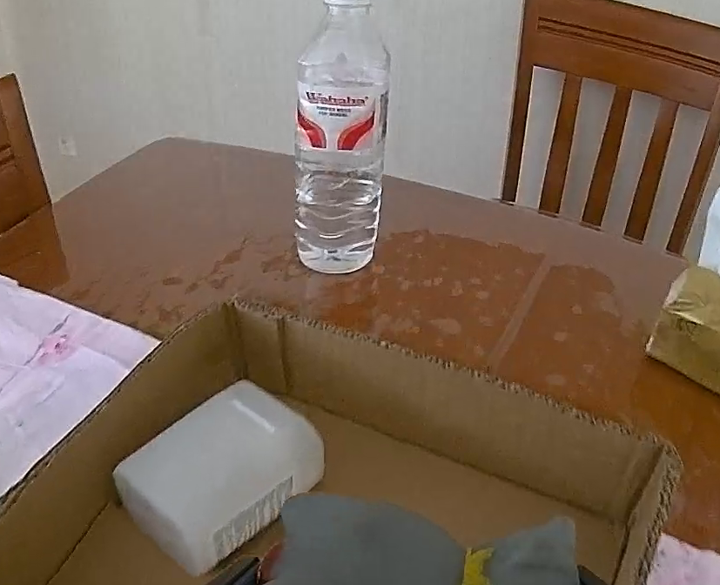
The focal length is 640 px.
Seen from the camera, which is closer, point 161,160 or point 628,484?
point 628,484

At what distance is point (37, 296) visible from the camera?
47.4cm

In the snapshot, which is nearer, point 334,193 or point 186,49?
point 334,193

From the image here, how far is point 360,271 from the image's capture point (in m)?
0.501

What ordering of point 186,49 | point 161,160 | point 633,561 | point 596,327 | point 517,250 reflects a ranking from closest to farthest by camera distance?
point 633,561, point 596,327, point 517,250, point 161,160, point 186,49

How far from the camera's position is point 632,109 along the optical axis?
3.380 feet

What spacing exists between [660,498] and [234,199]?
47.0 cm

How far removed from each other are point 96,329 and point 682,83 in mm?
958

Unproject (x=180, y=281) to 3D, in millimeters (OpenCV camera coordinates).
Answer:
(-140, -12, 497)

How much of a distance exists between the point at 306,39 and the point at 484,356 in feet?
3.483

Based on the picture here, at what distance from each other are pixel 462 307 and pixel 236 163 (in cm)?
32.4

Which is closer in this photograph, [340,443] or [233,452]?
[233,452]

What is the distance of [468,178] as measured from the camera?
130.0 centimetres

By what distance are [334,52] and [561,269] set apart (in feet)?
0.811

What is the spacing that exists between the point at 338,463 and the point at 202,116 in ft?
4.470

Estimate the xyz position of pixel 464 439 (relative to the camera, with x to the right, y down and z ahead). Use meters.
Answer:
(0.053, 0.074, 0.322)

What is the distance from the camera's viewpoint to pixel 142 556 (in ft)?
0.921

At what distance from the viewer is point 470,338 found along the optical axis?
0.437m

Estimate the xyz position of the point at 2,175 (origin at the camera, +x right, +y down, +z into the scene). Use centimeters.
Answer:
(-37.3, -13.9, 60.1)

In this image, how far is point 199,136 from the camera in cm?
156.3

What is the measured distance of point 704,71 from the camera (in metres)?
0.922

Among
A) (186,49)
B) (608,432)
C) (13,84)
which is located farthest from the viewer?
(186,49)

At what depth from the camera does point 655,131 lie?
3.344 feet
